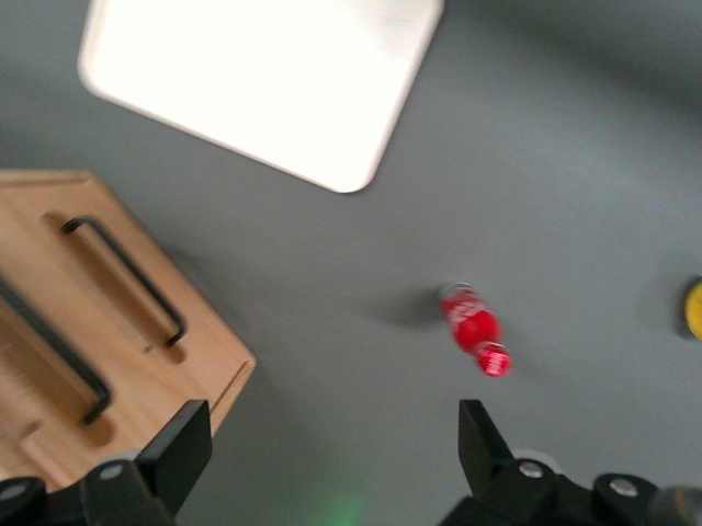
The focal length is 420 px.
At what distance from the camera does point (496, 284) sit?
1.865ft

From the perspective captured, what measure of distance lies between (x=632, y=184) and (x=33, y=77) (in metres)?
0.766

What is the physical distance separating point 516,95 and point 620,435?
509 millimetres

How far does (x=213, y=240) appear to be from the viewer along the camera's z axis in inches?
22.37

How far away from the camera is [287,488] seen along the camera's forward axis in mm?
660

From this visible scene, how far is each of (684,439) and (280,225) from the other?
0.662m

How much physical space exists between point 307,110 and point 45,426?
1.356ft

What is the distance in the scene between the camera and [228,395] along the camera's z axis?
0.505 meters

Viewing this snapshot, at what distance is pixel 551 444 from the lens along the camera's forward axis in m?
0.624

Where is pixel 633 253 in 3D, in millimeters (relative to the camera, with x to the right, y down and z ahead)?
(365, -13, 551)

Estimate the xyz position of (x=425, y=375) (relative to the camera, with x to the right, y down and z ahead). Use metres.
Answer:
(0.098, 0.160, 0.604)

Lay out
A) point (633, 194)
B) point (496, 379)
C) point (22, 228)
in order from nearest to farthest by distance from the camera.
point (22, 228)
point (633, 194)
point (496, 379)

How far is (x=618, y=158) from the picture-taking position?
52.4 centimetres

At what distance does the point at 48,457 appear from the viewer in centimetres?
28.4

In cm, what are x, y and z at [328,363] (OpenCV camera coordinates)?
(-4.0, 14.3, 60.6)

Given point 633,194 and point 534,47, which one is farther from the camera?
point 633,194

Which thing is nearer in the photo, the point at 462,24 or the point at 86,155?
the point at 462,24

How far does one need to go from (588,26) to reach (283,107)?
14.70 inches

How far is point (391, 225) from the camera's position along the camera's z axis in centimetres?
55.5

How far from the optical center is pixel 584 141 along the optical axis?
0.520 meters

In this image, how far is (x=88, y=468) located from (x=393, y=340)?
0.383 metres

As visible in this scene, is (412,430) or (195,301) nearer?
(195,301)

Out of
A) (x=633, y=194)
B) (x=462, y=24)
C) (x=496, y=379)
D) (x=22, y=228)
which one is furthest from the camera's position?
(x=496, y=379)
